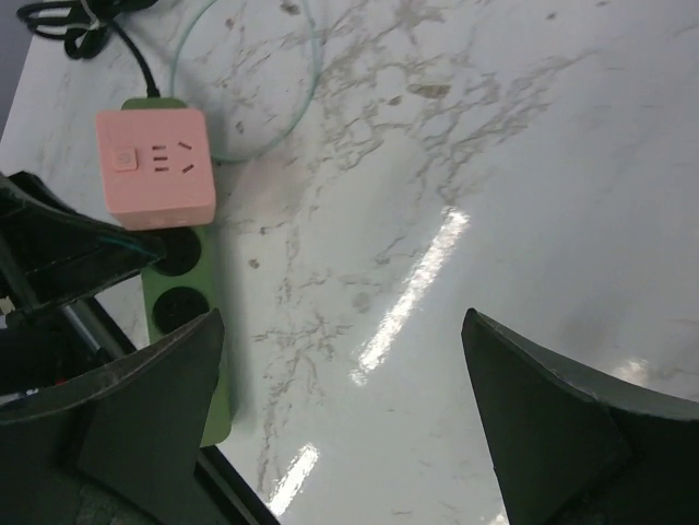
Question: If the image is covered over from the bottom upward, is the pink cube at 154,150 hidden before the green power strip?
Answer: No.

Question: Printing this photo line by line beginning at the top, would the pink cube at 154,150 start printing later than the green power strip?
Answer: No.

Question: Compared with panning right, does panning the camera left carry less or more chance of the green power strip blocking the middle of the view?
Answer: More.

